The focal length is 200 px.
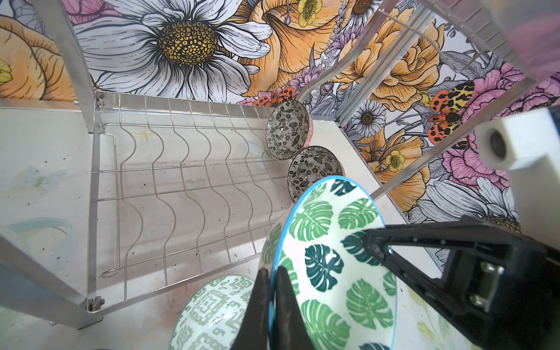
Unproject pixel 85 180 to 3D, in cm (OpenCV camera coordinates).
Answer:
(-27.0, 1.7, 28.4)

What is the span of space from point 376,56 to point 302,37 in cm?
29.9

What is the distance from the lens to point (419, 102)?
56.9 cm

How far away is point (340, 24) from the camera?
46.8 cm

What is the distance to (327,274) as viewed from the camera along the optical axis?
16.2 cm

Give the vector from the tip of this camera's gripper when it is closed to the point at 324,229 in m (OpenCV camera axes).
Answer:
(0.043, -0.004, 0.069)

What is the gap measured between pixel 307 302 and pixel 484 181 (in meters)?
0.589

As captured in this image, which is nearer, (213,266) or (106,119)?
(213,266)

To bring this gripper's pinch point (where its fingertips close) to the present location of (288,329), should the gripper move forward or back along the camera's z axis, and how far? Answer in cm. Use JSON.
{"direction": "back", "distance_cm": 3.4}

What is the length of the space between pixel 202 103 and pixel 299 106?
0.646ft

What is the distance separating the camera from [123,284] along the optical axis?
0.780ft

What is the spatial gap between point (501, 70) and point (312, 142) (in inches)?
17.24

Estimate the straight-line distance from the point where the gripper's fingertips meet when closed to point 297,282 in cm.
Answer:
6.9

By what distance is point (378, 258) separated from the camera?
153mm

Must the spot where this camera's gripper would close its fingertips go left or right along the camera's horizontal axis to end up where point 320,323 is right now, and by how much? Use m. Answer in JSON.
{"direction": "right", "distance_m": 0.037}

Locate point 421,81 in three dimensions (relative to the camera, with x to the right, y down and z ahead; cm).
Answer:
(42.4, -23.3, 56.1)

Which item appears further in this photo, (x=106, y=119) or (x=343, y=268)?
(x=106, y=119)

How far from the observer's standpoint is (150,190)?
31.2 cm

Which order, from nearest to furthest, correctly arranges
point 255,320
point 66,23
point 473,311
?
1. point 255,320
2. point 473,311
3. point 66,23

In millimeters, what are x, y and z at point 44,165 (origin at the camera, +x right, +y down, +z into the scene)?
(-319, -4, 273)

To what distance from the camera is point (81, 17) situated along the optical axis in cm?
28.6

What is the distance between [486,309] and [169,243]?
321mm

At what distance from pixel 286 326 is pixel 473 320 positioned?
136mm

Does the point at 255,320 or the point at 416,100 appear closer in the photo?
the point at 255,320

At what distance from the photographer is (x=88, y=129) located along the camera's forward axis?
1.047 ft

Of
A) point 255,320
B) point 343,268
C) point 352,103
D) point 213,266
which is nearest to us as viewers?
point 255,320

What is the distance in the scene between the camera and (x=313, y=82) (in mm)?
409
